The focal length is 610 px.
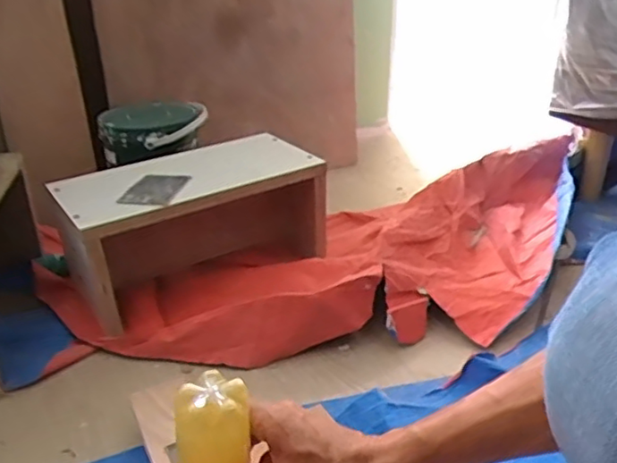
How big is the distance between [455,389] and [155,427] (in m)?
0.339

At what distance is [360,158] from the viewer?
149.3 cm

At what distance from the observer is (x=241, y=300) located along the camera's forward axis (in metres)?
0.787

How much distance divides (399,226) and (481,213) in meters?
0.252

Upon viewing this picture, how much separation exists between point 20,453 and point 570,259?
2.709ft

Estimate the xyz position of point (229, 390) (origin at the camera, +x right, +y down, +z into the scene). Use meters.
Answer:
(-0.054, 0.109, 0.416)

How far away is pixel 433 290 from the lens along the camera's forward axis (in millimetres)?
847

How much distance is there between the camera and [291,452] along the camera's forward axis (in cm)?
42.8

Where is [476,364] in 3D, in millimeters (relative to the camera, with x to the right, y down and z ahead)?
(194, 153, 700)

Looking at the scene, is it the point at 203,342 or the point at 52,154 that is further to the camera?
the point at 52,154

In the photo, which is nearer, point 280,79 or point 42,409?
point 42,409

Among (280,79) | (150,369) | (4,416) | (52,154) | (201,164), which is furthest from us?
(280,79)

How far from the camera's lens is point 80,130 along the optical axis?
111.7 centimetres

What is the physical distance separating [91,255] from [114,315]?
90mm

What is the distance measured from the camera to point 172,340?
772mm

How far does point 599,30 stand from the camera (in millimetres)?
1074

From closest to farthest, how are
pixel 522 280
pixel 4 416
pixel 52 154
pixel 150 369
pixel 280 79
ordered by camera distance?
pixel 4 416 < pixel 150 369 < pixel 522 280 < pixel 52 154 < pixel 280 79

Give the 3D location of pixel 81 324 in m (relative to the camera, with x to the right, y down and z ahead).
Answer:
(-0.312, 0.128, 0.835)

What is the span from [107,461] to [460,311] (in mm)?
472

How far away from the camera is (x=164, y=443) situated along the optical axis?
60.6 cm

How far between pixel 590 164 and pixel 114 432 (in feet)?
3.237

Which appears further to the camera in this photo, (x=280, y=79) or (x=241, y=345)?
(x=280, y=79)

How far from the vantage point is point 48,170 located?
1.165 metres
